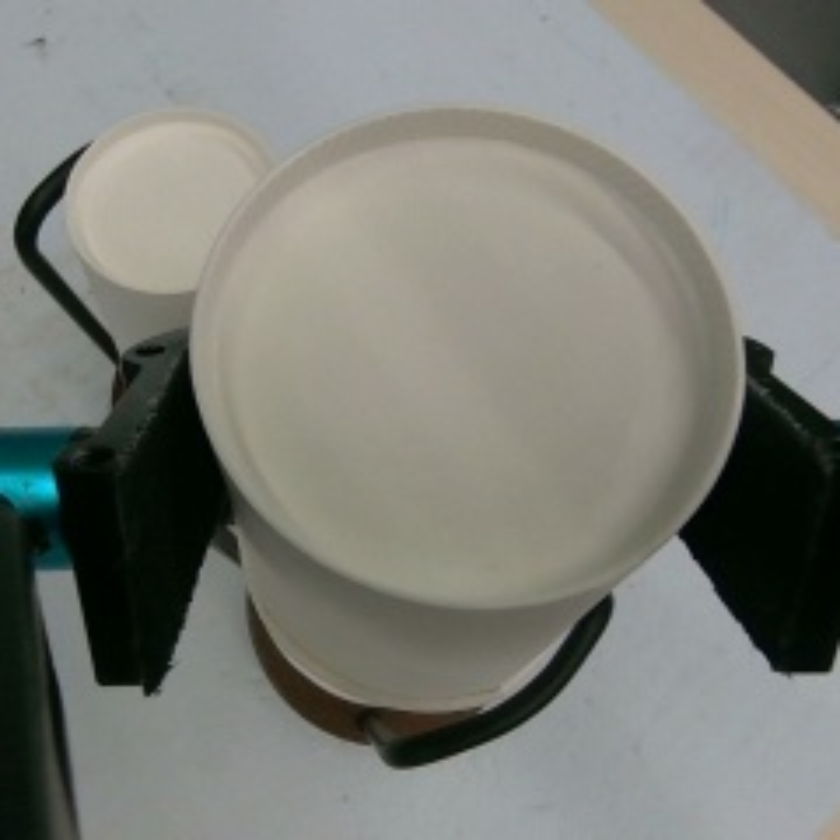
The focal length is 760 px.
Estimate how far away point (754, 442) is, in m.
0.092
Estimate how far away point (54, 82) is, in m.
0.375
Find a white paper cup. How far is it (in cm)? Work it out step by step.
Location: (169, 169)
Edge pixels: (97, 309), (199, 113)
Apparent size = sqrt((199 - 97)**2 + (309 - 113)**2) = 221 px
True size ~ 5.6 cm
Depth = focal length * true size / apparent size = 760 * 5.6 / 221 = 19.3 cm
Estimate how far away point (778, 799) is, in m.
0.282
